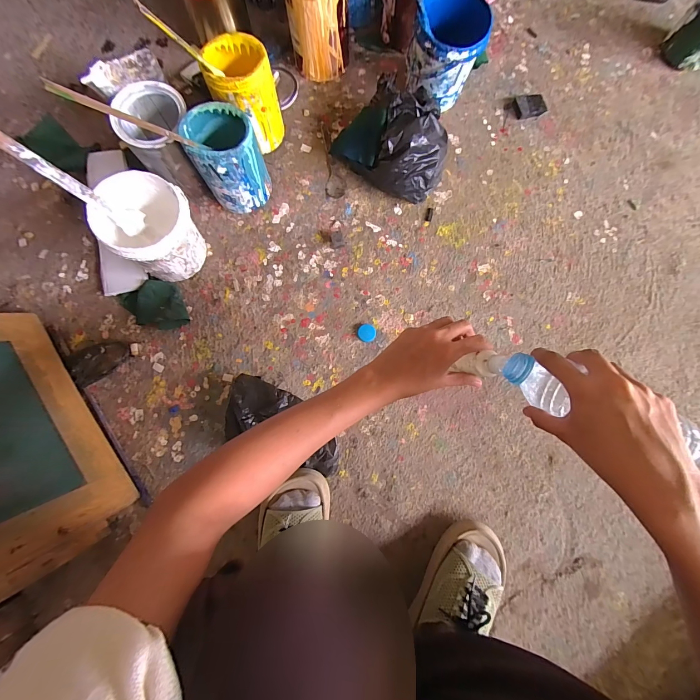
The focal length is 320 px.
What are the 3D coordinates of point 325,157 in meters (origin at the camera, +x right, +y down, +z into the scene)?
(-0.046, -0.366, 0.606)

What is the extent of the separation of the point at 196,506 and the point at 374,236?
0.500 m

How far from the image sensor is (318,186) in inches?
23.41

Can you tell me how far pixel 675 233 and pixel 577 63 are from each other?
1.329 ft

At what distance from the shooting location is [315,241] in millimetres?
580

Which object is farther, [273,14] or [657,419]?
[273,14]

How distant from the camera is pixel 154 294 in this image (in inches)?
21.52

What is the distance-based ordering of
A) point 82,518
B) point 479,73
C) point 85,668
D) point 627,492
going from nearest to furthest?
point 85,668
point 627,492
point 82,518
point 479,73

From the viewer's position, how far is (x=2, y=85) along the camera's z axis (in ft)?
2.061

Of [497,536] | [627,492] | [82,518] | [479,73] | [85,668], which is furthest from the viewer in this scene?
[479,73]

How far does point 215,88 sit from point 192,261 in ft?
0.859

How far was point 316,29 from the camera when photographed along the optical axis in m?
0.553

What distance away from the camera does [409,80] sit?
59.6 centimetres

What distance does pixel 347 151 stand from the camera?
561 mm

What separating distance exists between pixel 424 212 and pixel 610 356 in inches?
16.34

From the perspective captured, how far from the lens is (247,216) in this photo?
0.584m

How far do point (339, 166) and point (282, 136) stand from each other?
0.118 meters

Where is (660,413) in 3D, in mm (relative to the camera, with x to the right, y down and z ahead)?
(226, 46, 232)

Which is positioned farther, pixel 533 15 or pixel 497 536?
pixel 533 15

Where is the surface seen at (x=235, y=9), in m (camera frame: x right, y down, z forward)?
(-0.210, -0.626, 0.585)

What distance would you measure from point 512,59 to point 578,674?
1102mm

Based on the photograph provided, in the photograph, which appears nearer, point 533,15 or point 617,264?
point 617,264

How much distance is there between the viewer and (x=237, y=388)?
1.647ft
